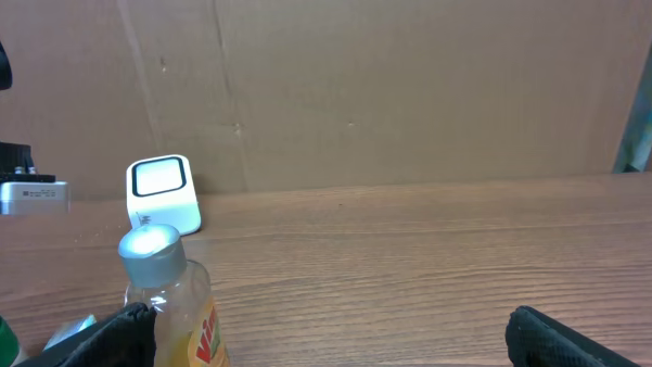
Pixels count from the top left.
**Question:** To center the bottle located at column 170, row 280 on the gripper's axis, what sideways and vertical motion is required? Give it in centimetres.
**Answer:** left: 9.2 cm, then down: 5.0 cm

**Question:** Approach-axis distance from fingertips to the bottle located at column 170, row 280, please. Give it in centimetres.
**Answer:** 8.0 cm

